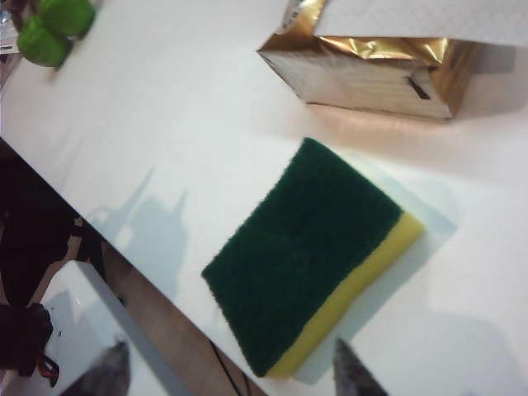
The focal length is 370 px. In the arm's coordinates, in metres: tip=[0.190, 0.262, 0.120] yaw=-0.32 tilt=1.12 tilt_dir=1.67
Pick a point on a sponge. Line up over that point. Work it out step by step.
Sponge: at (313, 256)
Where the gripper would land: (395, 354)
Offset right in the image ≈ -0.022 m
Offset up in the image ≈ 0.041 m
Image right, in the arm's axes = (cos(yaw), sin(yaw)) = (cos(-0.32), sin(-0.32)) = (0.949, -0.315)
Image up, in the arm's axes = (-sin(yaw), cos(yaw)) = (0.315, 0.949)
Move = offset right × image right + offset up × image up = -0.022 × (0.949, -0.315) + 0.041 × (0.315, 0.949) = (-0.008, 0.046) m
New position = tip + move = (0.190, 0.262) + (-0.008, 0.046) = (0.182, 0.308) m
Distance to move = √((-0.008)² + 0.046²) = 0.047 m
Lined up to begin with (within 0.02 m)? 0.047 ≥ 0.02, so no
